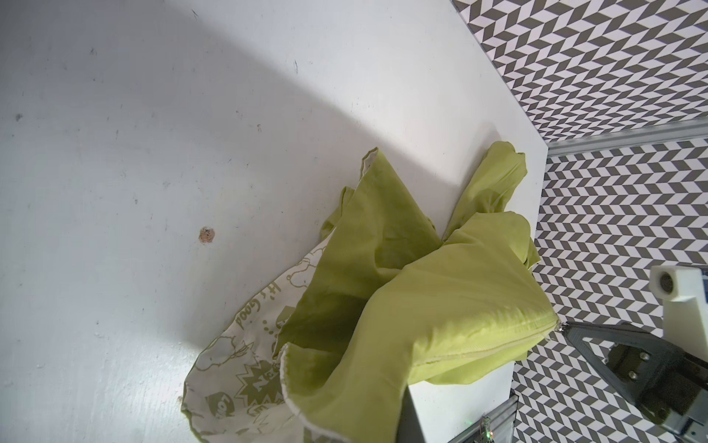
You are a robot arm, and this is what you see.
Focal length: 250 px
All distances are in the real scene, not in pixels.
distance from the point at (608, 220) to the point at (330, 198) = 73.4 cm
distance from the point at (472, 142) to the point at (113, 357) = 49.4 cm
distance from the point at (619, 262) to the point at (550, 197) = 22.1 cm
shallower of the point at (623, 222) and the point at (472, 142) = the point at (472, 142)
closer: the point at (330, 198) or the point at (550, 197) = the point at (330, 198)
the point at (608, 220) distance from lens = 63.2 cm
lens-to-point at (113, 357) distance = 16.8 cm
the point at (619, 262) z-depth = 61.2 cm
